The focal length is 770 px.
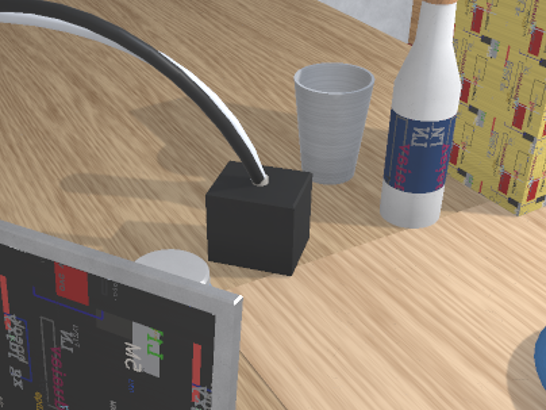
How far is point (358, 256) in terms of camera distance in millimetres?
729

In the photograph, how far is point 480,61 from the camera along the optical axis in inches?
30.74

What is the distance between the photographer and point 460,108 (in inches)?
32.31

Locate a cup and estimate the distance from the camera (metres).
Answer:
(331,118), 0.794 metres

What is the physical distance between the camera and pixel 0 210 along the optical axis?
793 millimetres

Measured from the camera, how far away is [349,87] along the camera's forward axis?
850 mm

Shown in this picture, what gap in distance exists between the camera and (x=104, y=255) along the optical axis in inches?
14.04

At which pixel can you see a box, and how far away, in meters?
(523, 61), 0.736 meters
